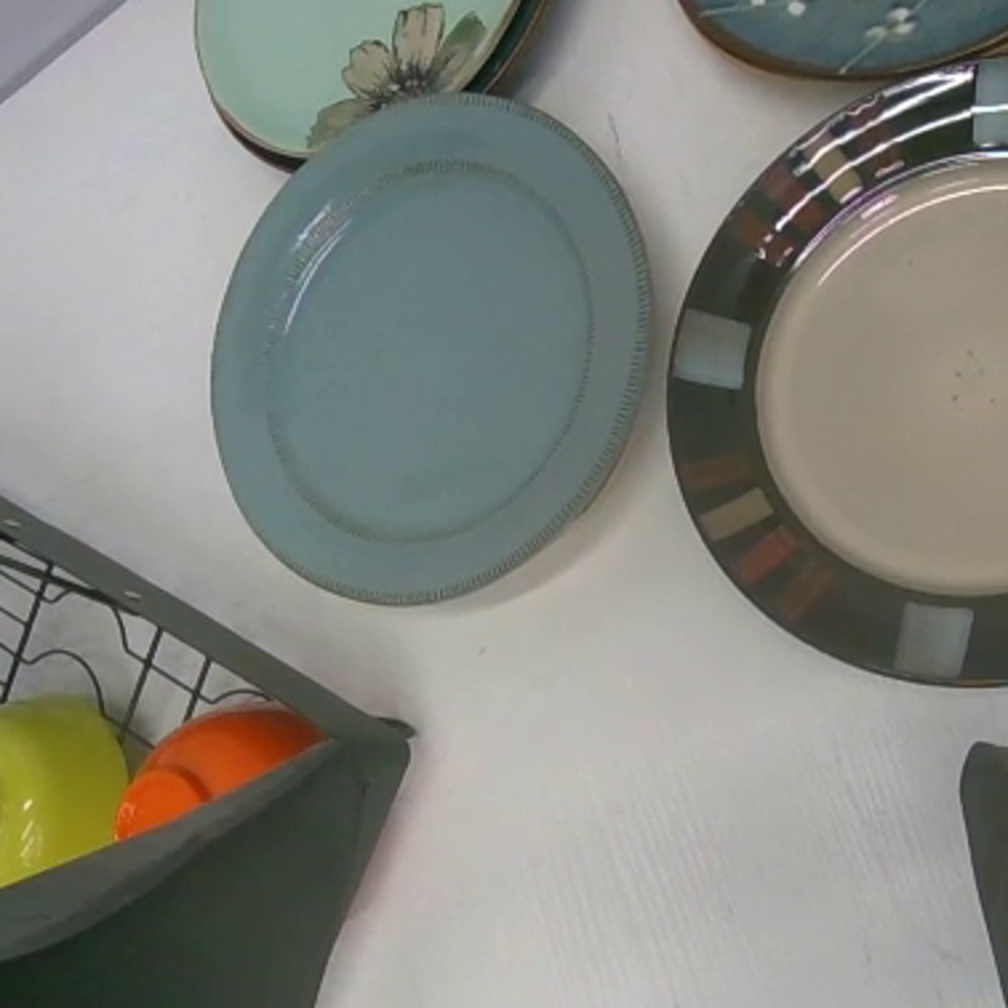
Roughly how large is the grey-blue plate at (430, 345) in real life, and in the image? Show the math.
Actual size ≈ 21.9 cm
Edge pixels: (354, 595), (511, 102)
Apparent size = sqrt((511 - 354)^2 + (595 - 102)^2) = 517 px
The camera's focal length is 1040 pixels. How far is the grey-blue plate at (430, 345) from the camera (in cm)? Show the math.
Distance from the camera = focal length * actual size / apparent size = 1040 * 21.9 / 517 = 44.1 cm
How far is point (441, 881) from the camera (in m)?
0.466
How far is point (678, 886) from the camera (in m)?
0.423
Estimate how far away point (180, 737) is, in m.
0.445
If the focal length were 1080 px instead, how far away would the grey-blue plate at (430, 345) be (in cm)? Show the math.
Distance from the camera = focal length * actual size / apparent size = 1080 * 21.9 / 517 = 45.7 cm
